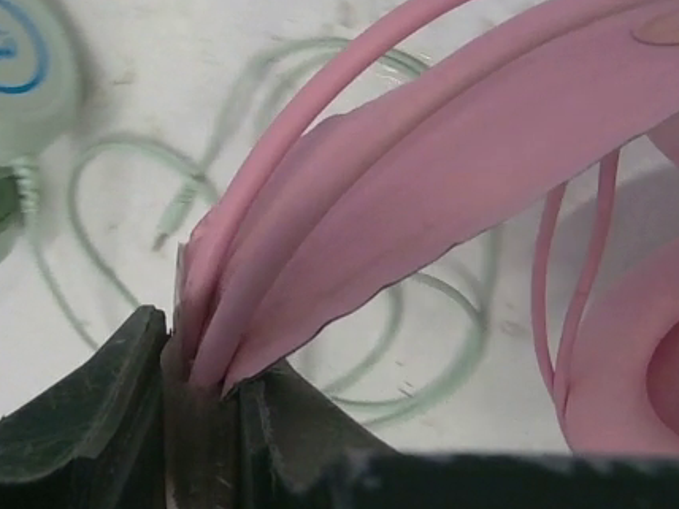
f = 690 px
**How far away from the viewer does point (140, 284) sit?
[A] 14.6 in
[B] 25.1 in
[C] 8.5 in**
A

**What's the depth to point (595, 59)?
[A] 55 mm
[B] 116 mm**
B

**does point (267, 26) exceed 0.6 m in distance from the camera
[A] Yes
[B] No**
B

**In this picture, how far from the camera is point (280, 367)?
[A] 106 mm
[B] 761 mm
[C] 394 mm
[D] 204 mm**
A

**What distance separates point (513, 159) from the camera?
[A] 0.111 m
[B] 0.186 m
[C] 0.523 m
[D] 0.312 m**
A

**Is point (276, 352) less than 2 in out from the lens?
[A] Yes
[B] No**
B

